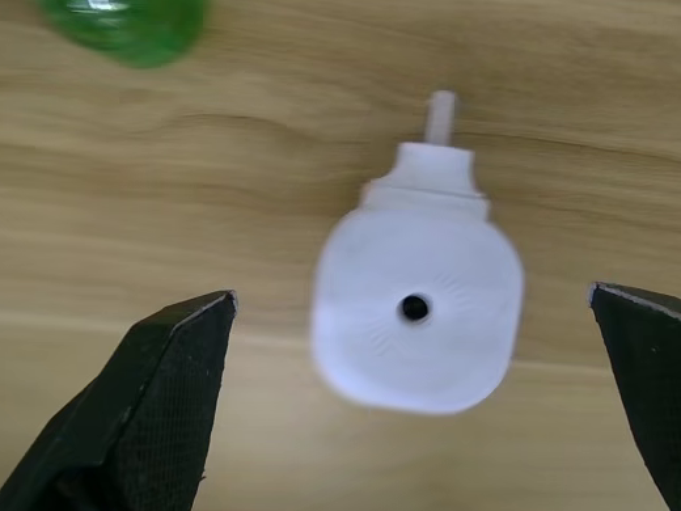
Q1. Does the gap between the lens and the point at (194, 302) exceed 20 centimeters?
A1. nope

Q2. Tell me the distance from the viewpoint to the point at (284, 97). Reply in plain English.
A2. The depth at the point at (284, 97) is 16.7 centimeters.

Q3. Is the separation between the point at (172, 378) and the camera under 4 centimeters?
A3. nope

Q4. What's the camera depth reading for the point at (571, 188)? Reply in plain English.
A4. The distance between the lens and the point at (571, 188) is 16.2 centimeters.

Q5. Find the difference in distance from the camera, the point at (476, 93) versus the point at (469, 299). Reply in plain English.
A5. The distance from the camera to the point at (476, 93) exceeds that to the point at (469, 299) by 3.3 centimeters.

